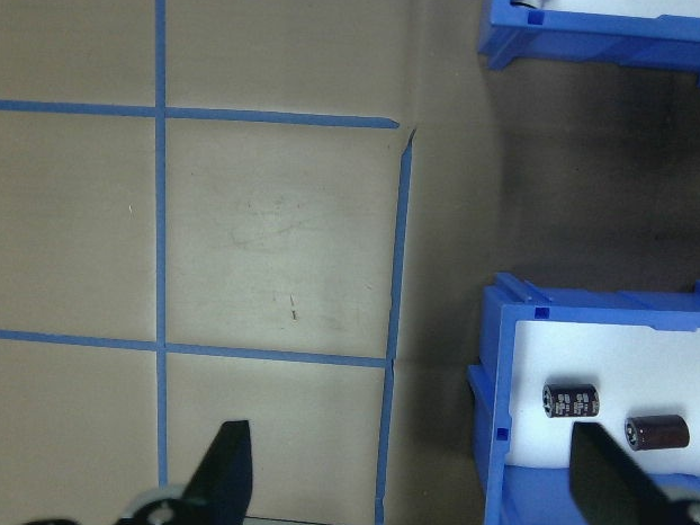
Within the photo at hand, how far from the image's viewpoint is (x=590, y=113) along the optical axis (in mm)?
479

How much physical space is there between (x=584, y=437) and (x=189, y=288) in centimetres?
46.6

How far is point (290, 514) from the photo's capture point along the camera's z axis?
1.869 feet

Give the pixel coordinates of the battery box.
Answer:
(493, 390)

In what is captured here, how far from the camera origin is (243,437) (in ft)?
0.444

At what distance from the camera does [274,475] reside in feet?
1.851

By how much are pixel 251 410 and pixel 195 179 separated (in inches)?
9.71

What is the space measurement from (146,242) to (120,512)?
309 millimetres

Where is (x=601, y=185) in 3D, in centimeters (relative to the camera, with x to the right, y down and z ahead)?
(23.8, -7.3, 48.9)

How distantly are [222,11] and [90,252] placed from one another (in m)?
0.273

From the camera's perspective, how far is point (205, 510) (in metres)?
0.107

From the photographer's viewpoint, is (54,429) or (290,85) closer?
(290,85)

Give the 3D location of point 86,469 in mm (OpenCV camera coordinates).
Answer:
(-293, 230, 581)

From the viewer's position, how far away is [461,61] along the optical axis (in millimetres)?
481

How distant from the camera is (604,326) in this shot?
480 millimetres

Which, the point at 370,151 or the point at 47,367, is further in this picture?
the point at 47,367

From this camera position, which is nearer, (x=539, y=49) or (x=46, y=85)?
(x=539, y=49)

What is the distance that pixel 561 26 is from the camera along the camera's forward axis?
34.8 cm
